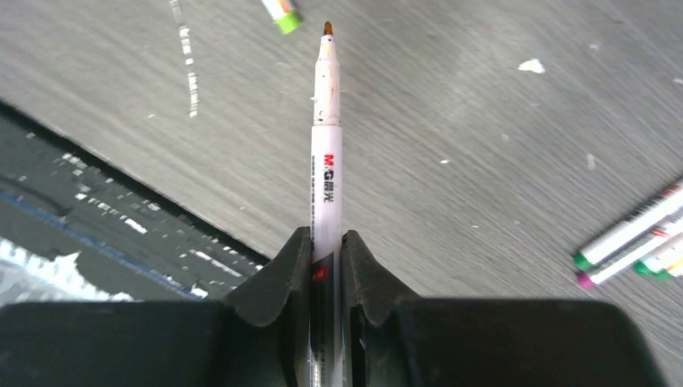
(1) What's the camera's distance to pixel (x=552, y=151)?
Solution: 21.0 centimetres
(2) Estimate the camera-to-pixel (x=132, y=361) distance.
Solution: 3.1 centimetres
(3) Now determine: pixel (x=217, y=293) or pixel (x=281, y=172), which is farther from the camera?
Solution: Pixel (x=217, y=293)
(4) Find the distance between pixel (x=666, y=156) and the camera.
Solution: 20.5 centimetres
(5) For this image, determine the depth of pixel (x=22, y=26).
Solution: 20.1 centimetres
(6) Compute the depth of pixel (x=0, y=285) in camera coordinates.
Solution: 30.8 centimetres
